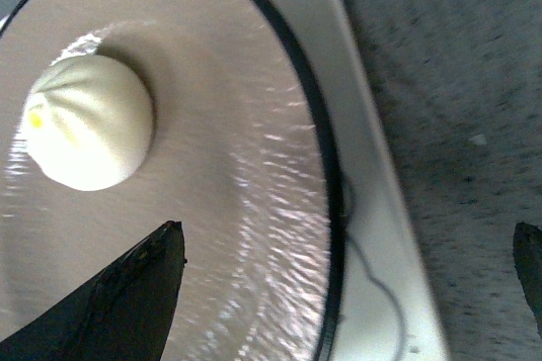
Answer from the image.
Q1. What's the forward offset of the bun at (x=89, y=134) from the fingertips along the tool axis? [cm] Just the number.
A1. 6.9

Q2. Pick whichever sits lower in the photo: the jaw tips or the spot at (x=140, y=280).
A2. the spot at (x=140, y=280)

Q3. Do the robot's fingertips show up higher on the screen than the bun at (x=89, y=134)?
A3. no

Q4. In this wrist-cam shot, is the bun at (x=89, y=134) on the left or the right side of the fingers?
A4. left

